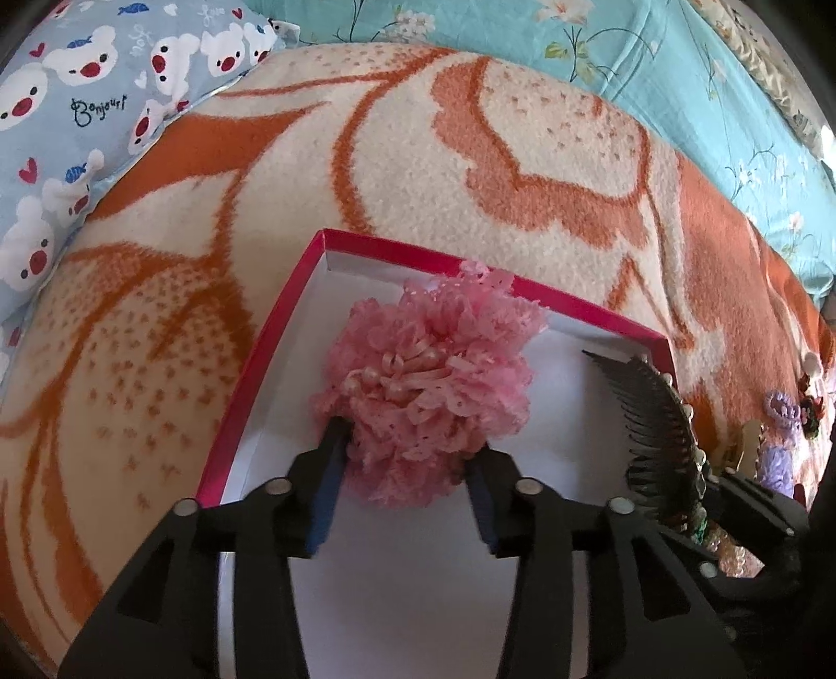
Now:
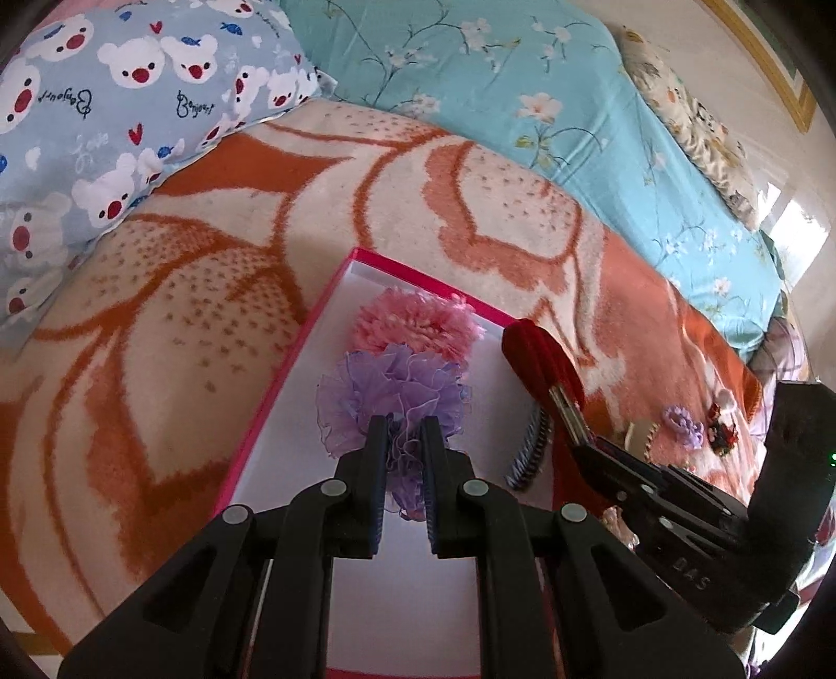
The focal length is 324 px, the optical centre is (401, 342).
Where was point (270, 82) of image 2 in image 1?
[204, 46]
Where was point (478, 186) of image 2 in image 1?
[509, 110]
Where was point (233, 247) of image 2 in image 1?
[161, 270]
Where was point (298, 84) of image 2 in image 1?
[246, 41]
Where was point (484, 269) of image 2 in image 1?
[541, 225]
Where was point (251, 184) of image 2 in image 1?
[195, 171]
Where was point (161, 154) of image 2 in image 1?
[71, 178]
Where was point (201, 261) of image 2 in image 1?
[124, 303]
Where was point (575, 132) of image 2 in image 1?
[615, 33]
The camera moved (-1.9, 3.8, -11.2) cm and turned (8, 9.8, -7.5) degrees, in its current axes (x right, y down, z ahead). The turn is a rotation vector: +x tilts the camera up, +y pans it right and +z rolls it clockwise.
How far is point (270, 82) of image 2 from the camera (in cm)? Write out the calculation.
Match in image 1: (204, 46)
Lens distortion: too large to triangulate
Depth ≈ 29.0 cm
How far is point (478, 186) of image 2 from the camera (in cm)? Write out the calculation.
Match in image 1: (509, 110)
Lens distortion: too large to triangulate
Depth ≈ 40.4 cm
